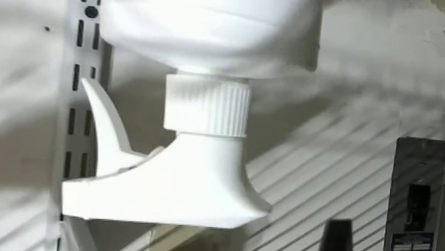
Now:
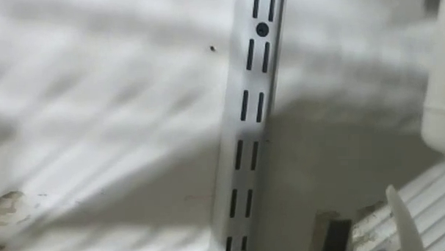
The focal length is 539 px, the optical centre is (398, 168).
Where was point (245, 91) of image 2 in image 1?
[76, 65]
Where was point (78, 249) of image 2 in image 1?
out of view
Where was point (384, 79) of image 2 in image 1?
hidden
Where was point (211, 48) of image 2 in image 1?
[46, 29]
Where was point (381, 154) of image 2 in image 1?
hidden
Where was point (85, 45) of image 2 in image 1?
out of view
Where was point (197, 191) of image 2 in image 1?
[34, 155]
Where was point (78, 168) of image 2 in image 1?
out of view
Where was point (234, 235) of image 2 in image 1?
hidden
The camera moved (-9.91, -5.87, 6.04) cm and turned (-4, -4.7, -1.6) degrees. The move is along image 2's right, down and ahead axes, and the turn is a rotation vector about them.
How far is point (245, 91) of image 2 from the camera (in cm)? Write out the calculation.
In image 1: (76, 65)
Lens distortion: small
With the camera's turn undone = (76, 65) rotated by (4, 4.7, 1.6) degrees = (132, 23)
Parallax in x = 132 - 245 = -113 px
Pixels from centre = 132 - 398 = -266 px
Depth = (focal length * move right - pixels from centre * move ahead) / parallax = (539 * (-9.91) - (-266) * 6.04) / (-113) = (-5341.49 - (-1606.64)) / (-113) = -3734.85 / (-113) = 33.1 cm
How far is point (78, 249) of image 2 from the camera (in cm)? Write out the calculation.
In image 1: out of view, so can't triangulate
Depth by eye ~ 31.3 cm
